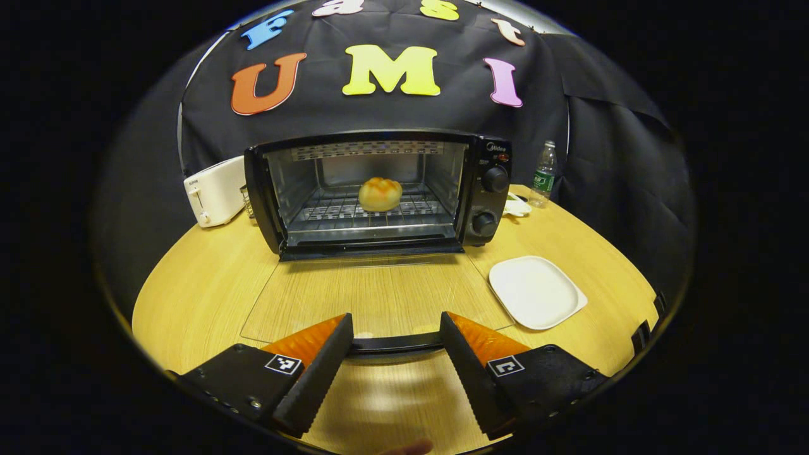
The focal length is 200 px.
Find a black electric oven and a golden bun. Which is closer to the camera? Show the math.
Black electric oven: pixel (493, 183), depth ~ 21.6 cm
Golden bun: pixel (380, 193), depth ~ 28.7 cm
Compare the depths: 21.6 < 28.7
Closer to the camera: black electric oven
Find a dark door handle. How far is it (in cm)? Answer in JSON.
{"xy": [395, 344], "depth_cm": 14.2}
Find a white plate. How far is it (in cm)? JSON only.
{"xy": [536, 292], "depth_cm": 21.4}
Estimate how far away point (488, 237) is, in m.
0.275
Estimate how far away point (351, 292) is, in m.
0.228
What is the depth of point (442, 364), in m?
0.146
